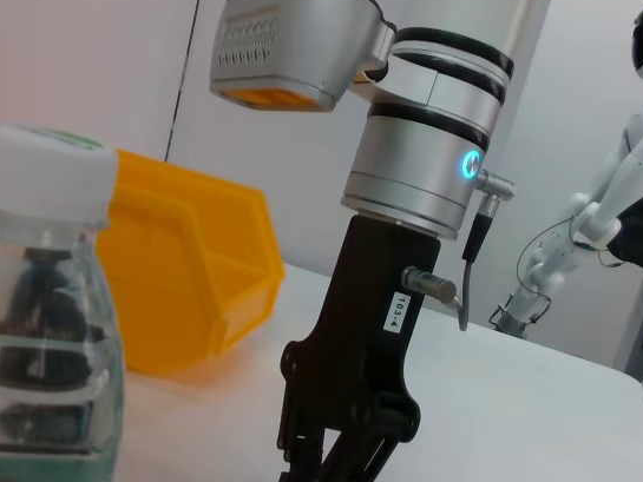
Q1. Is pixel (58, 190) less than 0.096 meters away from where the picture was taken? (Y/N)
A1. N

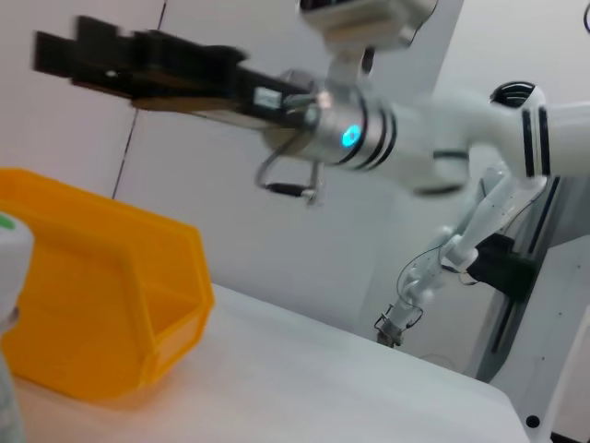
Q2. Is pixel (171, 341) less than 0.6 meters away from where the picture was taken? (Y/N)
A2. Y

